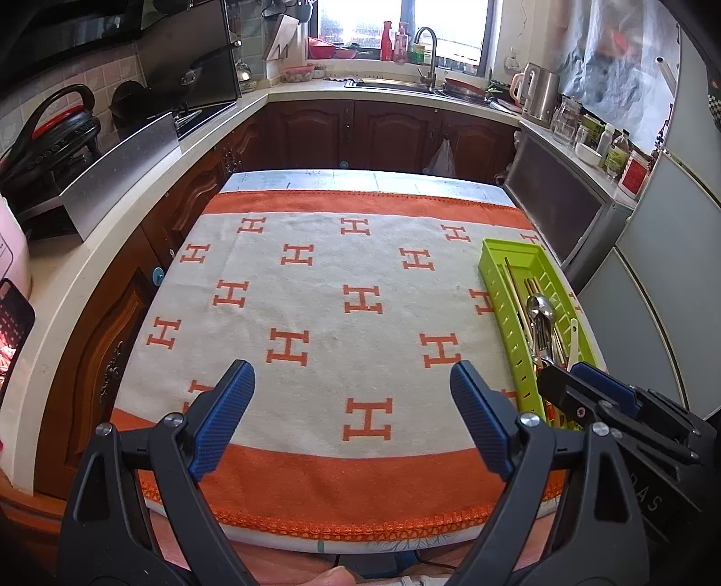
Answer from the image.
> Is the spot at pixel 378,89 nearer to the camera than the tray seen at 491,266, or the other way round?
tray seen at 491,266
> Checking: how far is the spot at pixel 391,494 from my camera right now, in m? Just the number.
0.197
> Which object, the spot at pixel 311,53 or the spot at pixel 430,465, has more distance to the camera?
spot at pixel 311,53
